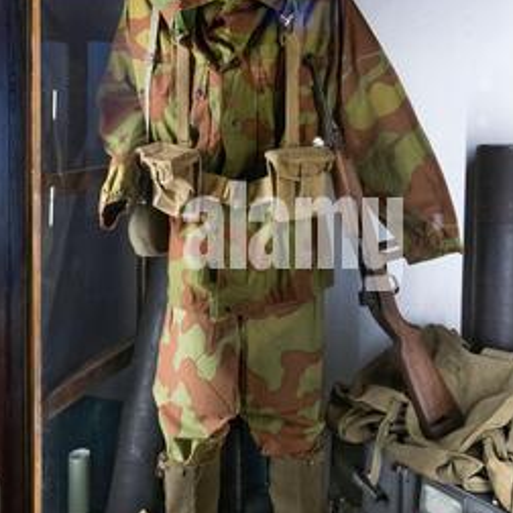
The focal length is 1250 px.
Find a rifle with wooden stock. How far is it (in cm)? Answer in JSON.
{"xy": [383, 300], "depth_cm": 277.9}
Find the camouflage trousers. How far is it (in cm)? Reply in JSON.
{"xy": [241, 379], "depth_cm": 278.9}
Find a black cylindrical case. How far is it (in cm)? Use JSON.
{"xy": [137, 446], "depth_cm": 309.1}
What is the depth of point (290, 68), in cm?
265.8
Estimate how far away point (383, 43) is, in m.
2.76
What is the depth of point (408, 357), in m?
2.80
